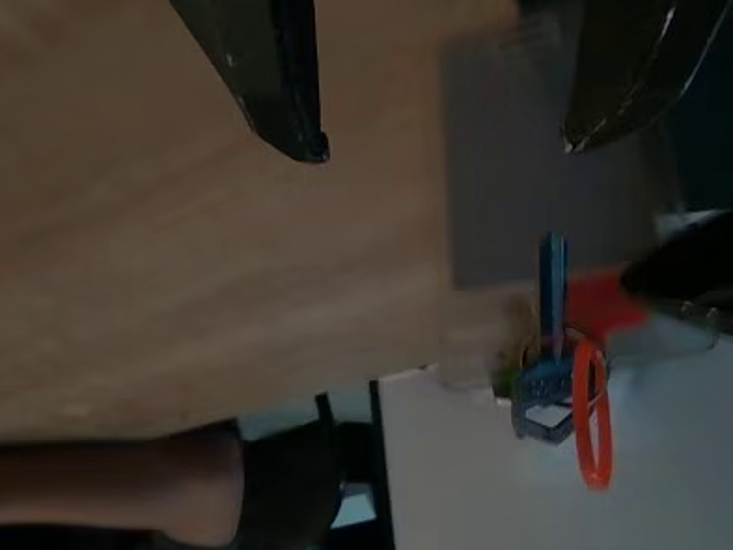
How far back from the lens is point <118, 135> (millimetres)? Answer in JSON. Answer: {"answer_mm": 272}
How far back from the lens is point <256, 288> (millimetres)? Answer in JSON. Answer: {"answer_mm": 390}
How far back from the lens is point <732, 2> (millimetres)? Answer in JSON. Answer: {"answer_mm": 72}
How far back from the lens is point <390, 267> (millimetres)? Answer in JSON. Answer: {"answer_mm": 377}
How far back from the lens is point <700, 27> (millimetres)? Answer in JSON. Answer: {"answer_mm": 75}
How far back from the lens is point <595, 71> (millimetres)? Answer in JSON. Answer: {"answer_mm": 97}
